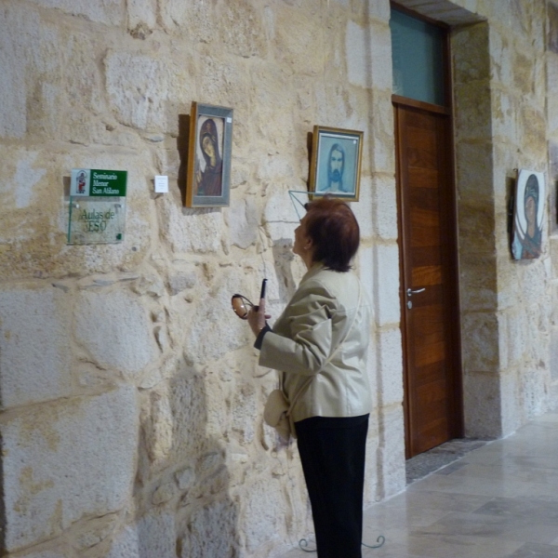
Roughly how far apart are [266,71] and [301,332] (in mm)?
1286

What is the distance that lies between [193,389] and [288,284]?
69 cm

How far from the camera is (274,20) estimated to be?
341 centimetres

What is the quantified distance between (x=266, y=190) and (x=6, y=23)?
126 cm

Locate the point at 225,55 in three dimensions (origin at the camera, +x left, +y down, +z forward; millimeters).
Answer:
(195, -817, 3158)

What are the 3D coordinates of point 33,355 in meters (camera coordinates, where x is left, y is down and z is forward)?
(0.69, 0.21, 2.42)

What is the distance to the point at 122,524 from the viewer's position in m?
2.68

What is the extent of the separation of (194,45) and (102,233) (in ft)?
2.67

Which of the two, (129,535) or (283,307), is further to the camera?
(283,307)

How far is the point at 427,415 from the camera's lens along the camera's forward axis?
16.4 feet

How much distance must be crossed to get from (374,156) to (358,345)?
157 cm

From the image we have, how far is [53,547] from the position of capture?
2.45 metres

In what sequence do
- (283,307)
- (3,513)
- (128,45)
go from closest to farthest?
(3,513)
(128,45)
(283,307)

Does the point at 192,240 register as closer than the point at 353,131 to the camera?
Yes

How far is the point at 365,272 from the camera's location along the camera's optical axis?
13.0 feet

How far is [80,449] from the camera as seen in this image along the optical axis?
8.32ft

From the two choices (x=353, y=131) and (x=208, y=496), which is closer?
(x=208, y=496)

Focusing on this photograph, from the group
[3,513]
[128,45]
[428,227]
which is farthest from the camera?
[428,227]

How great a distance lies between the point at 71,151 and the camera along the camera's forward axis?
2.55 metres

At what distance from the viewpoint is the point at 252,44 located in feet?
10.8

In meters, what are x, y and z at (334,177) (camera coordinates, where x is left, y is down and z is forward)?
(-0.24, -0.44, 3.69)

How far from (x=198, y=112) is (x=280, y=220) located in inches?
26.0

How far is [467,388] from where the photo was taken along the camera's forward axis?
530cm
